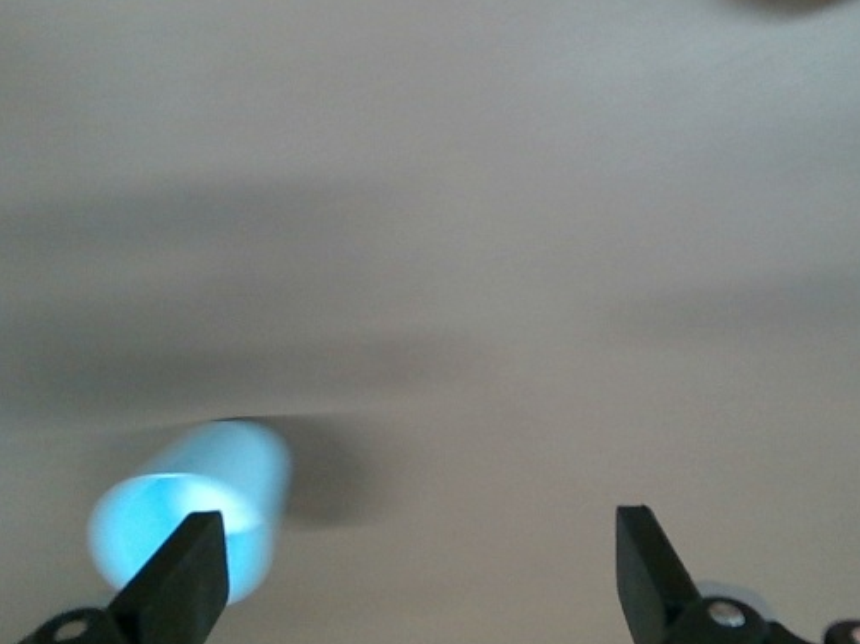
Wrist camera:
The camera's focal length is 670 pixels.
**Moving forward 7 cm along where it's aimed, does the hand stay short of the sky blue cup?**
yes

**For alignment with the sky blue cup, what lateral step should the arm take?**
left 10.8 cm

